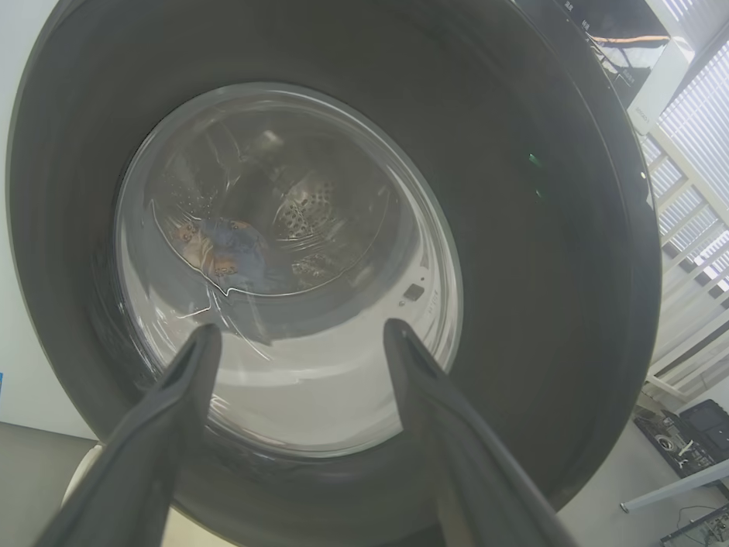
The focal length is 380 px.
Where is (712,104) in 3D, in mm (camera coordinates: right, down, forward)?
(1290, -628, 1527)

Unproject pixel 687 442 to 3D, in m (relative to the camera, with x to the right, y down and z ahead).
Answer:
(1.804, 0.944, 2.218)

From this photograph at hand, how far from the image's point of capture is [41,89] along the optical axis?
9.65 inches

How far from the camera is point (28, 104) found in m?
0.249

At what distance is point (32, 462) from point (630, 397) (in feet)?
2.256

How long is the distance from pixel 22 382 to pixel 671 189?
215.4cm

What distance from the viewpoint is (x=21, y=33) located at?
0.247 metres

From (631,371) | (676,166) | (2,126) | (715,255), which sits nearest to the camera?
(631,371)

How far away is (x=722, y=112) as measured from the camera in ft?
5.062

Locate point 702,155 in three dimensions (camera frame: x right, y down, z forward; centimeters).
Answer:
(131.8, -46.2, 161.0)

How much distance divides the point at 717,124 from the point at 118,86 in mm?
2046

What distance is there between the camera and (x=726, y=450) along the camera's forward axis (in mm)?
2093

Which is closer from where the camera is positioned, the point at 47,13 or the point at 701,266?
the point at 47,13

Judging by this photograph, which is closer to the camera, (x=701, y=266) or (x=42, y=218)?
(x=42, y=218)

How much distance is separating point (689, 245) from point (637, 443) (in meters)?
1.053

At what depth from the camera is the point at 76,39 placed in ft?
0.771

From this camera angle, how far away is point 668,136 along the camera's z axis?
1519 millimetres

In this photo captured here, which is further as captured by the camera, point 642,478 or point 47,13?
point 642,478

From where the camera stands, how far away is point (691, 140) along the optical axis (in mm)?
1577

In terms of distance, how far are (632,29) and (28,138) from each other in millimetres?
535

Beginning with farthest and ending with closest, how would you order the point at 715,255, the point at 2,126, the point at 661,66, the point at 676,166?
the point at 715,255
the point at 676,166
the point at 661,66
the point at 2,126

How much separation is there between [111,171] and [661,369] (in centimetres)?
284.6

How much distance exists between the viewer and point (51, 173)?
274 millimetres
